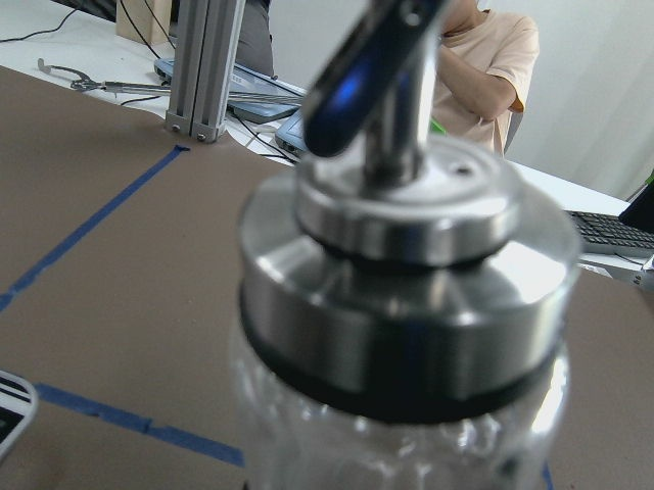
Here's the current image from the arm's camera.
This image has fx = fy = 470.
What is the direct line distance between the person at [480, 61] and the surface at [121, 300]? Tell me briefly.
Estimated: 1.303 metres.
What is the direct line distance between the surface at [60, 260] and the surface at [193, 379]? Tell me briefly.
Estimated: 0.148 metres.
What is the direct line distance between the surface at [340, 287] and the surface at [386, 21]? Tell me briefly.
Estimated: 0.124 metres.
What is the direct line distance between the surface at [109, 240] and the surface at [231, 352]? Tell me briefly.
Estimated: 0.155 metres.
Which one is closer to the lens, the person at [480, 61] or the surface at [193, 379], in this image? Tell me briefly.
Going with the surface at [193, 379].
